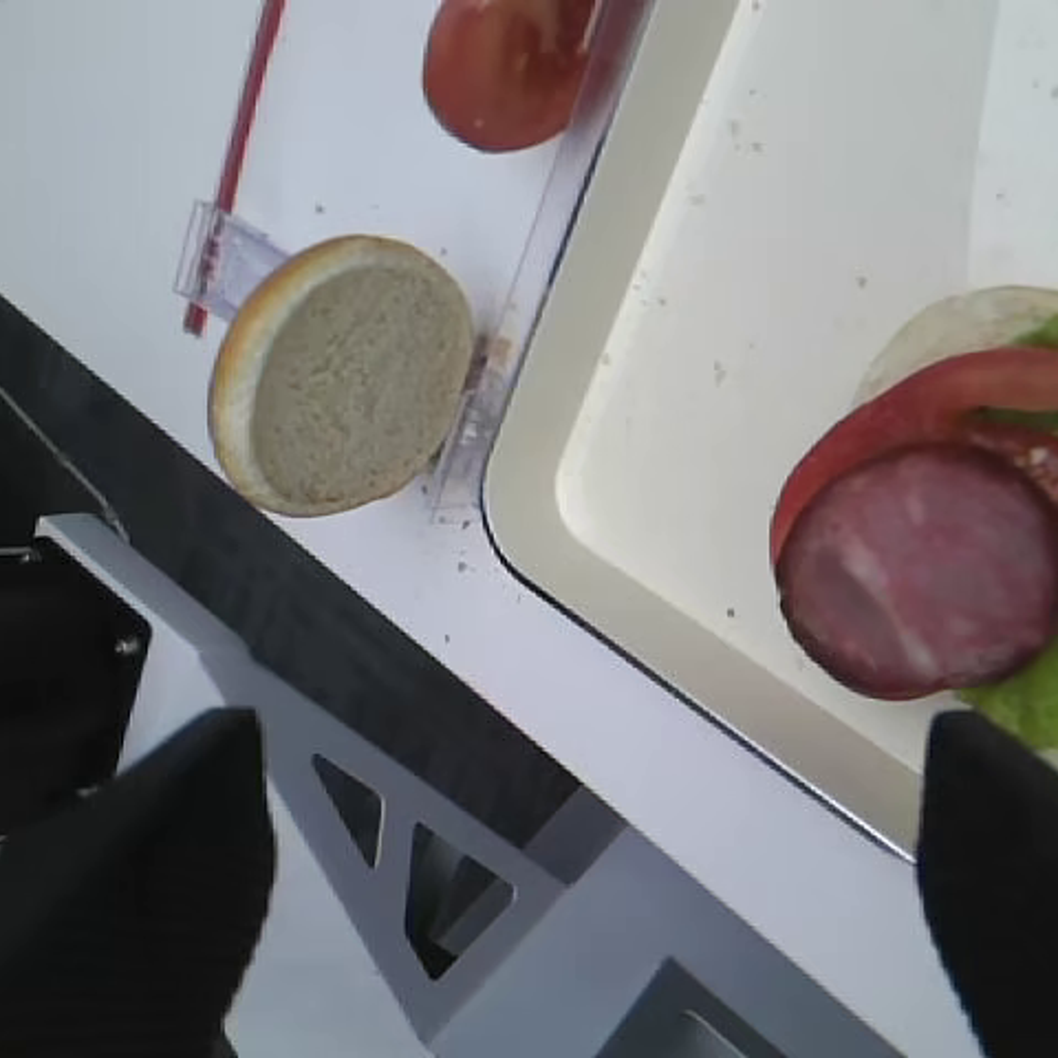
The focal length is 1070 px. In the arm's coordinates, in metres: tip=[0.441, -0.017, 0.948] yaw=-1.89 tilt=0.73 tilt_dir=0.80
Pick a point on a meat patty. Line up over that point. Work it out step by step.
Meat patty: pixel (922, 569)
Going straight down, the gripper lands at: (987, 619)
Offset right in the image ≈ -0.014 m
Offset up in the image ≈ 0.009 m
Image right, in the arm's axes = (cos(yaw), sin(yaw)) = (cos(-1.89), sin(-1.89)) = (-0.314, -0.949)
Image up, in the arm's axes = (-sin(yaw), cos(yaw)) = (0.949, -0.314)
Move = offset right * image right + offset up * image up = -0.014 * (-0.314, -0.949) + 0.009 * (0.949, -0.314) = (0.013, 0.010) m
Target = tip + move = (0.441, -0.017) + (0.013, 0.010) = (0.454, -0.007) m
Distance to move = sqrt(0.013^2 + 0.010^2) = 0.016 m
Lined up already (within 0.02 m)? 0.016 < 0.02, so yes
